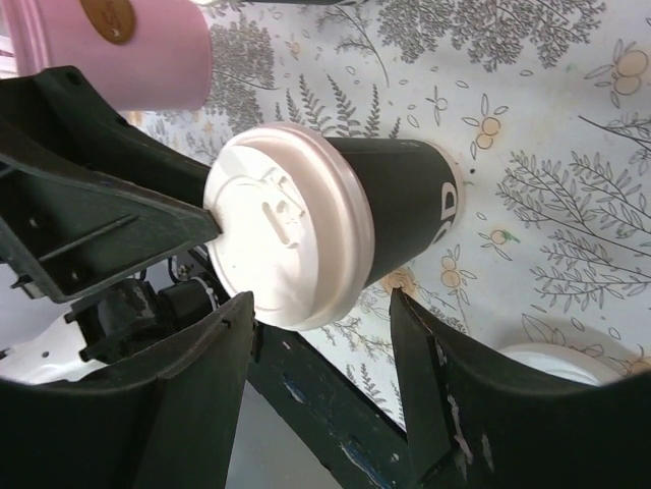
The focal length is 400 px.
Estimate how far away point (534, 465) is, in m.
0.053
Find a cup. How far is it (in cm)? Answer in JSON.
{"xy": [319, 216], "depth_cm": 13.8}
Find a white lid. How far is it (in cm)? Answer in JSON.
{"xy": [564, 362], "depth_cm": 18.5}
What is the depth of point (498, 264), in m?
0.220
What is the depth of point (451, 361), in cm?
8.4
